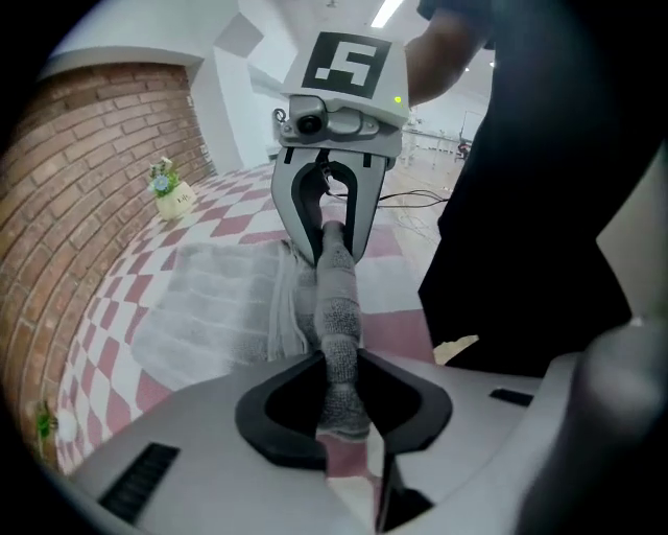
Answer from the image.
how far past the spot at (327, 322) is the spot at (361, 288), depth-wise
Answer:
Roughly 6.3 cm
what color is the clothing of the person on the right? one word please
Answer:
black
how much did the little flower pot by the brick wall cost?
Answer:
i can't tell the price of the flower pot from a photo.
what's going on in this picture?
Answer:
two grippers are holding a piece of grey cloth between them over a checkered table, with a person in dark clothes standing to the right.
